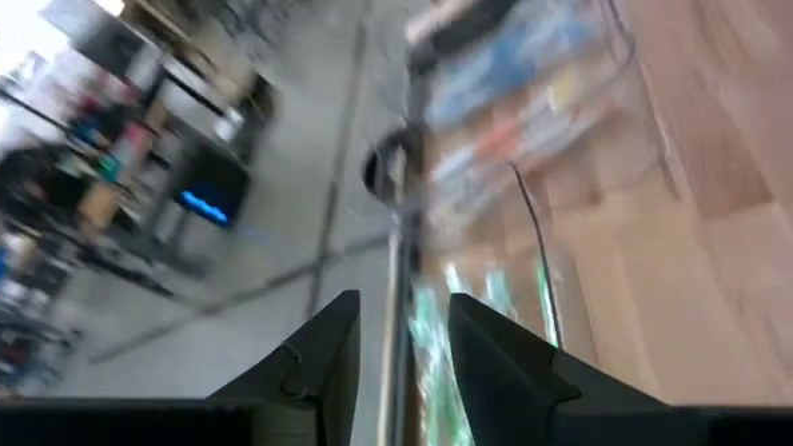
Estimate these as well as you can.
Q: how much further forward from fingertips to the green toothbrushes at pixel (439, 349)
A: Around 21.9 centimeters forward.
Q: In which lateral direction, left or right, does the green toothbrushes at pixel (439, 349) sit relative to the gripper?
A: That's right.
